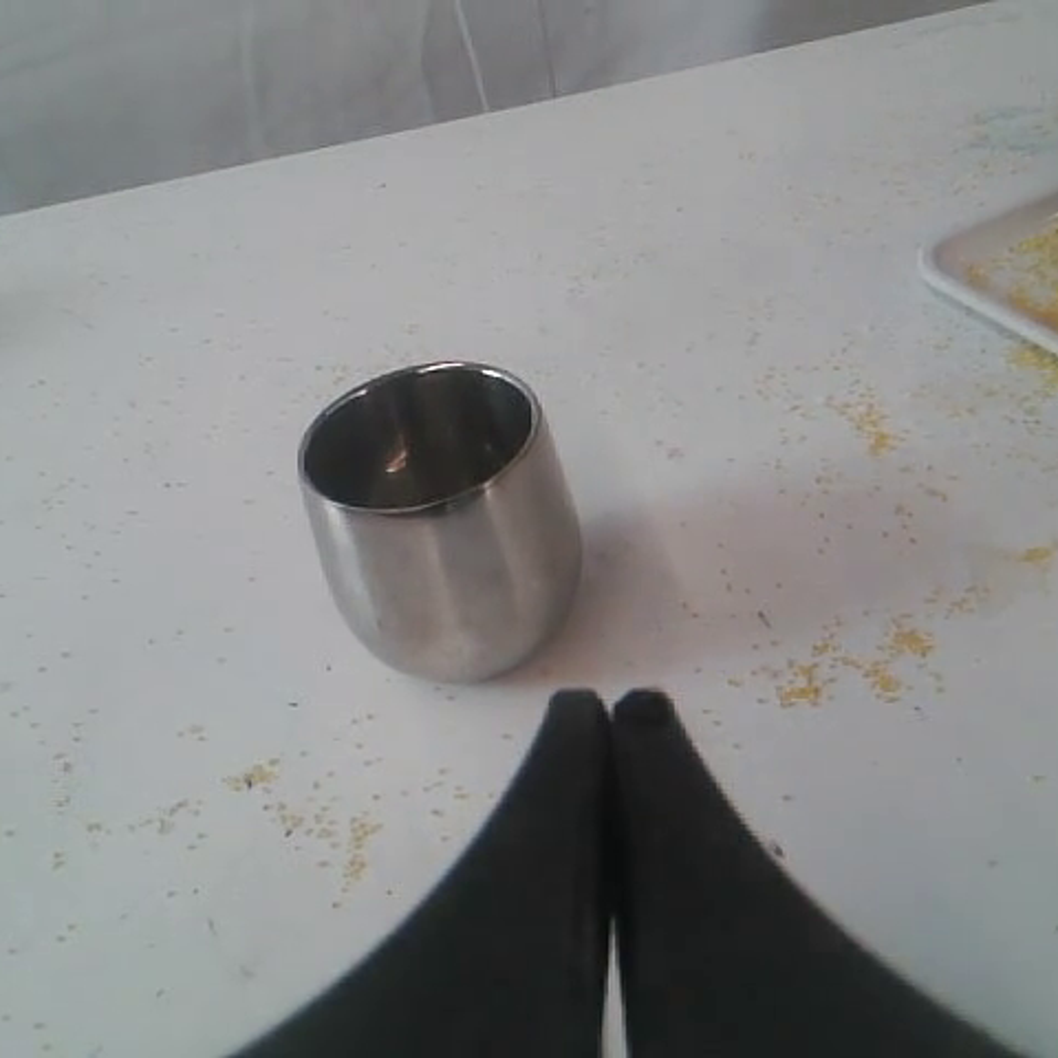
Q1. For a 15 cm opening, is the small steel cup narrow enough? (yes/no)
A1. Yes.

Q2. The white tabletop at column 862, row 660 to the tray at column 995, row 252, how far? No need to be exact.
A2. Straight line: 24 cm.

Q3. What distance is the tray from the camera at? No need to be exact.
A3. Looks like 47 cm.

